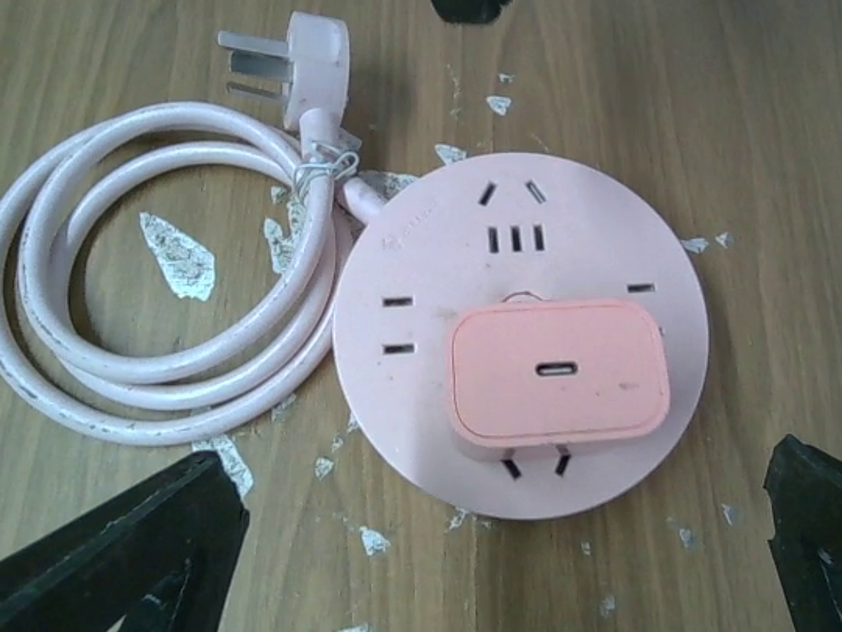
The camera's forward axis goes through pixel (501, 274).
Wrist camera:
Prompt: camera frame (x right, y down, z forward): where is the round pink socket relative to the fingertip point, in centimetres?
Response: (-0.4, -4.5, 7.5)

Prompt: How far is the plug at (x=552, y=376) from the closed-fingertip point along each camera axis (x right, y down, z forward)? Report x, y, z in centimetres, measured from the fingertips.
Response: (0.9, -1.4, 2.0)

